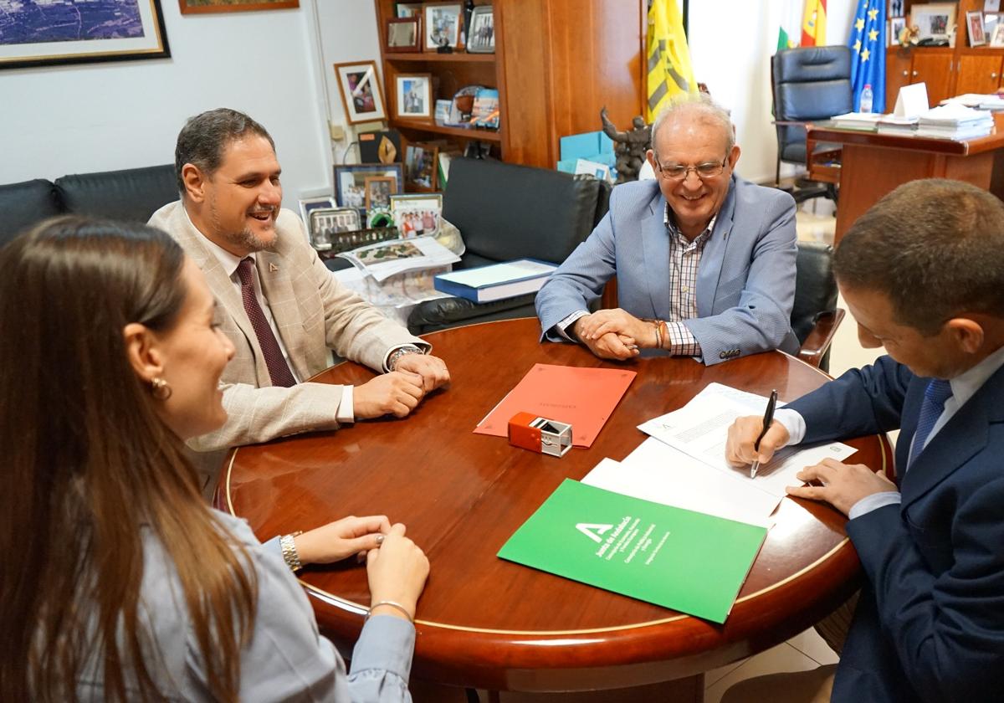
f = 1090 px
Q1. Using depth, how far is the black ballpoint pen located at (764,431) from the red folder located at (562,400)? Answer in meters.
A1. ~0.35 meters

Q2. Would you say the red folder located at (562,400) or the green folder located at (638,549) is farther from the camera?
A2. The red folder

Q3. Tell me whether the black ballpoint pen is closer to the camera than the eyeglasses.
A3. Yep

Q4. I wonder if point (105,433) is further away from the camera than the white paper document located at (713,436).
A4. Nope

